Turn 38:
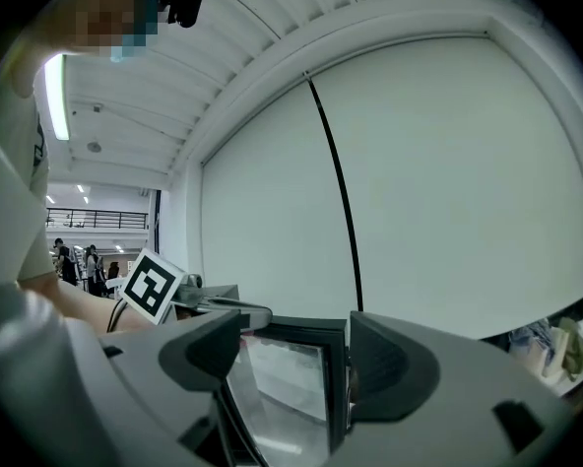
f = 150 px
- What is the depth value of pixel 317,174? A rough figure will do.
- 35 inches
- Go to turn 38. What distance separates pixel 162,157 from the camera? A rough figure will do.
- 74 inches
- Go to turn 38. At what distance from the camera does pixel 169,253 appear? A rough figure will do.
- 87 inches
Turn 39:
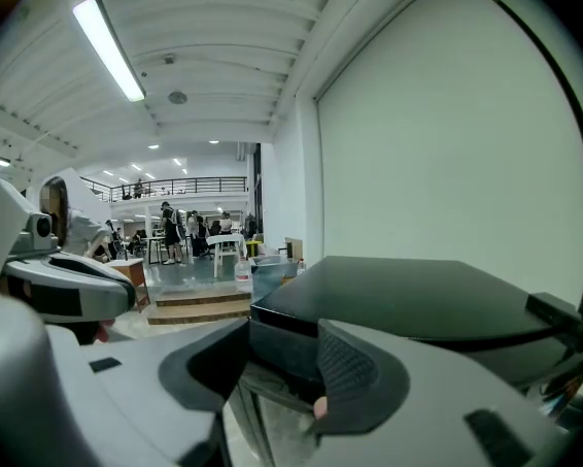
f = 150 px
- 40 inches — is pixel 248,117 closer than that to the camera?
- no
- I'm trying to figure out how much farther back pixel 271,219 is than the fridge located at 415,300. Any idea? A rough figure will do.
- 107 inches
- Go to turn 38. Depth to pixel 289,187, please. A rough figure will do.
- 40 inches
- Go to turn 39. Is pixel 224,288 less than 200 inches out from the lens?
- yes
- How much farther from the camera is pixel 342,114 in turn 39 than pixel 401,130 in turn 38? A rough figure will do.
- 23 inches
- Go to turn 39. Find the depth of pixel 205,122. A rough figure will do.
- 82 inches
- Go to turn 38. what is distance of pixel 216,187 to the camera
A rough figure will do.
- 64 inches
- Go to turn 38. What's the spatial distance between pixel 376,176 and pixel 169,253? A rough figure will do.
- 122 inches
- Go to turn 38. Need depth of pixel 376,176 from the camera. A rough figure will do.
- 27 inches
